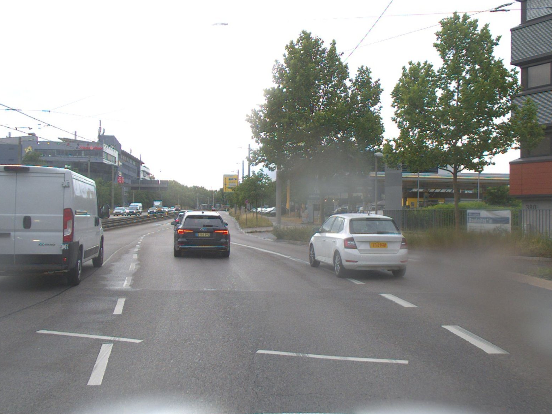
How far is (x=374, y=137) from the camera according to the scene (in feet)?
91.5

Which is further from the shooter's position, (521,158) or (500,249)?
(521,158)

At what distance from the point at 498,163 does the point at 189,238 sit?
476 inches

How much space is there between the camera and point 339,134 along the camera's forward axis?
97.7 ft

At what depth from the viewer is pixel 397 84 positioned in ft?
71.8

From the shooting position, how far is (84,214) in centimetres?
1185

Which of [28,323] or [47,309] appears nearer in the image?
[28,323]

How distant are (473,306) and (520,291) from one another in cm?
222

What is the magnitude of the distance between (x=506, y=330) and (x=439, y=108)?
601 inches

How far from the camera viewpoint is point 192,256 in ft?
59.1

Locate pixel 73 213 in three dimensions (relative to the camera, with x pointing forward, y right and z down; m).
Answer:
(10.40, -3.68, 0.11)

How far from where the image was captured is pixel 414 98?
2071 cm

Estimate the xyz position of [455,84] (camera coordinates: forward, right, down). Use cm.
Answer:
(2208, 700, -456)

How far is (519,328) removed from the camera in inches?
296

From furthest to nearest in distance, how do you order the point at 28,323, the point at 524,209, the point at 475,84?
the point at 524,209, the point at 475,84, the point at 28,323

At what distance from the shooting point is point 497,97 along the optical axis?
68.3 feet

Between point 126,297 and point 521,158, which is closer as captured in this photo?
point 126,297

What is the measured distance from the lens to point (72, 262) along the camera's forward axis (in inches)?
408

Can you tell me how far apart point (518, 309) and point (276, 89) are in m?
24.2

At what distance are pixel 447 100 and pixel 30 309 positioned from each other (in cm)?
1682

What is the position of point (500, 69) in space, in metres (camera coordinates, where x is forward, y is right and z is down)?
(21.72, 8.61, -5.02)

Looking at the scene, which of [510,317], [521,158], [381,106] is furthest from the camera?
[521,158]

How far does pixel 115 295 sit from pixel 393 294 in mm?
5096
